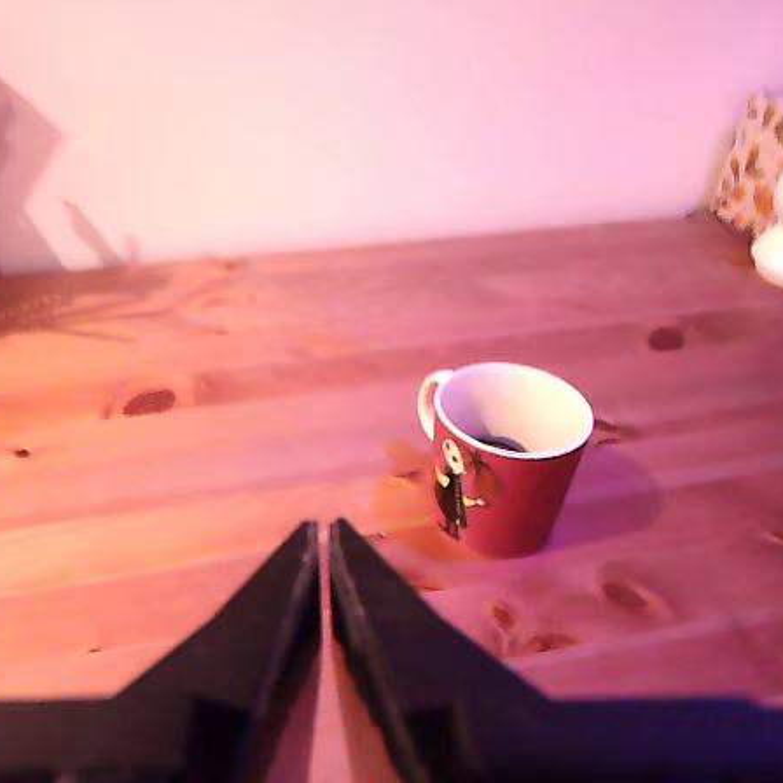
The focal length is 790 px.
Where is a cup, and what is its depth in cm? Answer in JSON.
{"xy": [507, 425], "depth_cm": 47.2}
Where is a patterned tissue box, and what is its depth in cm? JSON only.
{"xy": [776, 131], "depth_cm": 75.3}
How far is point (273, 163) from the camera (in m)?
0.71
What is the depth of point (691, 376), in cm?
59.1
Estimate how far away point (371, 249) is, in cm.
76.5
